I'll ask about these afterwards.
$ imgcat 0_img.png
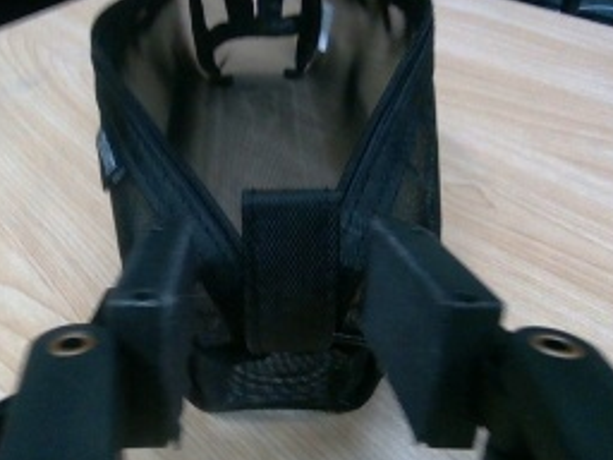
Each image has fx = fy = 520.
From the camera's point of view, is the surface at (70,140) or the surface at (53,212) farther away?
the surface at (70,140)
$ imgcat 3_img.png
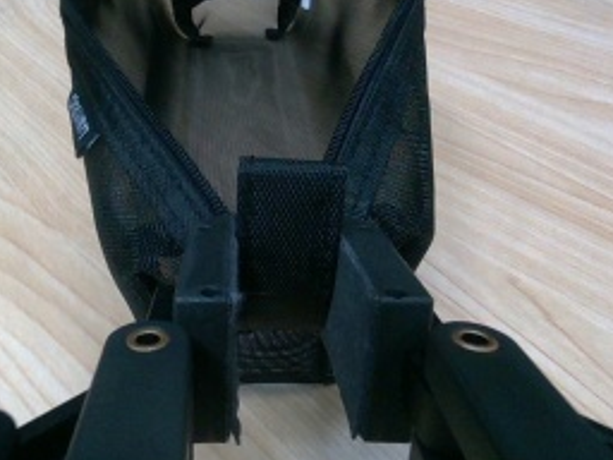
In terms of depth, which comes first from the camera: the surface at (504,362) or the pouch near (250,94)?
the surface at (504,362)
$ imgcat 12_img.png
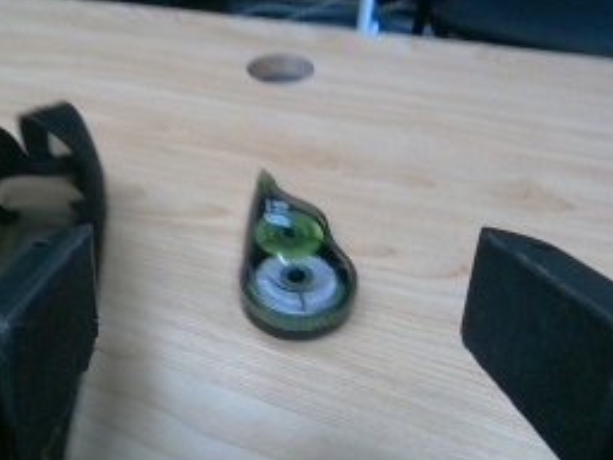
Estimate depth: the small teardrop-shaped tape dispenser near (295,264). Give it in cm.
22.1 cm
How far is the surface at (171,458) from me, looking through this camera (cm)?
17.1 cm
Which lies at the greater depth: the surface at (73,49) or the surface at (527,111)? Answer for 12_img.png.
the surface at (73,49)
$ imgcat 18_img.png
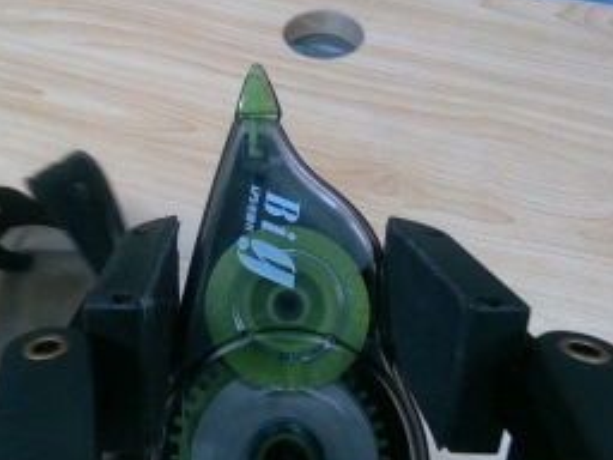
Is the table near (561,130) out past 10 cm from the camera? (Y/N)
Y
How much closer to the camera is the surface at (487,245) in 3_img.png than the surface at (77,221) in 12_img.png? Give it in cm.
6.1 cm
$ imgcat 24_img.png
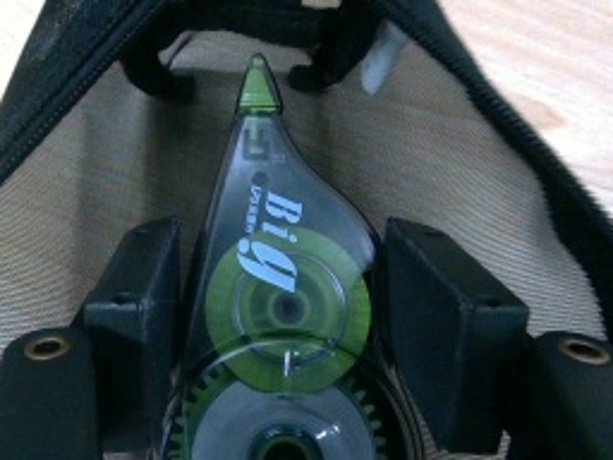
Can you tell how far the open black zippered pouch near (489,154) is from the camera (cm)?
16.3 cm
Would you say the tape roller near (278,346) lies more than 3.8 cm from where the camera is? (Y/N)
Y
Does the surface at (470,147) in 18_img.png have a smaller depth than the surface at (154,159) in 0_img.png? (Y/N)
N
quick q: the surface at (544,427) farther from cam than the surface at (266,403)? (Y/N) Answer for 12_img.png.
N
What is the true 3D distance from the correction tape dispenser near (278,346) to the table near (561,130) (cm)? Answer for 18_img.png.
25.9 cm
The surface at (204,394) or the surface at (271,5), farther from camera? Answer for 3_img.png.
the surface at (271,5)
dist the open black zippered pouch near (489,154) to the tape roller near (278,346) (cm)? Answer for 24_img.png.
10.8 cm
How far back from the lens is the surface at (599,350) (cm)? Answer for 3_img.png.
16.9 cm
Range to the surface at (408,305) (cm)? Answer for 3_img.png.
7.6 cm
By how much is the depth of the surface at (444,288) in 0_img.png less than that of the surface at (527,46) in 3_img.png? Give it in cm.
20.8 cm
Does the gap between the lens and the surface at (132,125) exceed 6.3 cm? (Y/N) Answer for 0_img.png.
Y
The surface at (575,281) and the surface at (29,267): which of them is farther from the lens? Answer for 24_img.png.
the surface at (575,281)
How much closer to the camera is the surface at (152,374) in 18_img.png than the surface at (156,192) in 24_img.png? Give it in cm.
7.4 cm
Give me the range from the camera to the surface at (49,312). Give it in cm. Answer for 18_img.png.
20.9 cm
